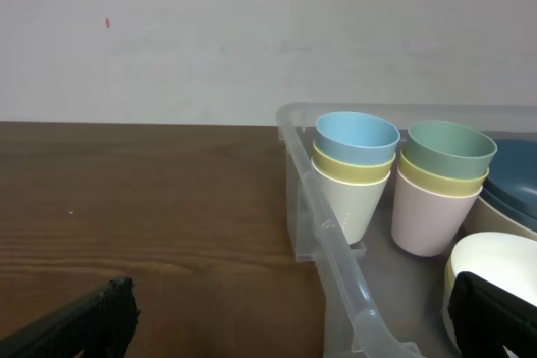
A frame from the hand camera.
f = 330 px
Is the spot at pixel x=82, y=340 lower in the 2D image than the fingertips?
Yes.
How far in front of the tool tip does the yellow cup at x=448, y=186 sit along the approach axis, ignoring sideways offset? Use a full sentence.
Ignoring sideways offset, the yellow cup at x=448, y=186 is ahead of the fingertips along the gripper's pointing direction by 17.4 centimetres.
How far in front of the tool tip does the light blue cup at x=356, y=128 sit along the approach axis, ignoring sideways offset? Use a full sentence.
Ignoring sideways offset, the light blue cup at x=356, y=128 is ahead of the fingertips along the gripper's pointing direction by 24.3 centimetres.
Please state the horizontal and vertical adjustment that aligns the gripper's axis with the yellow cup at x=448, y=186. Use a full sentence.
Aligning the claw with the yellow cup at x=448, y=186 in the gripper frame takes 13.6 centimetres right and 5.8 centimetres down.
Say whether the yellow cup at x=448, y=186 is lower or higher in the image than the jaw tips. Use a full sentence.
The yellow cup at x=448, y=186 is higher in the image.
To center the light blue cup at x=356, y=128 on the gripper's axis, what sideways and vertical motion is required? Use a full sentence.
Aligning the claw with the light blue cup at x=356, y=128 in the gripper's own frame takes 6.9 centimetres right and 3.0 centimetres down.
